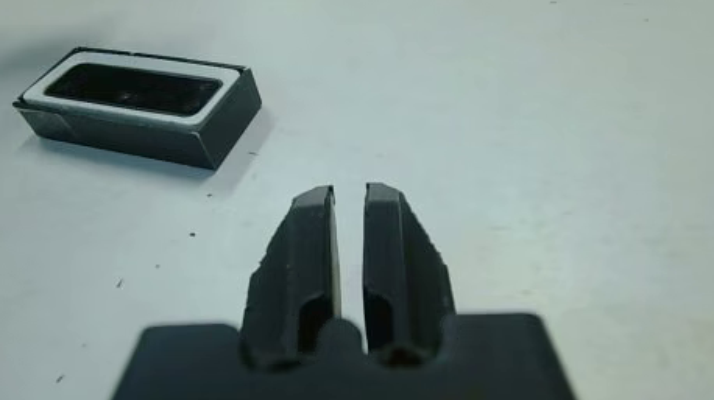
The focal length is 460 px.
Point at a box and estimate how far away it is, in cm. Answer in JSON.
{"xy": [137, 106], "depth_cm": 20.6}
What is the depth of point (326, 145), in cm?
20.9
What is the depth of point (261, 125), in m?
0.224
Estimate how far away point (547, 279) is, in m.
0.156
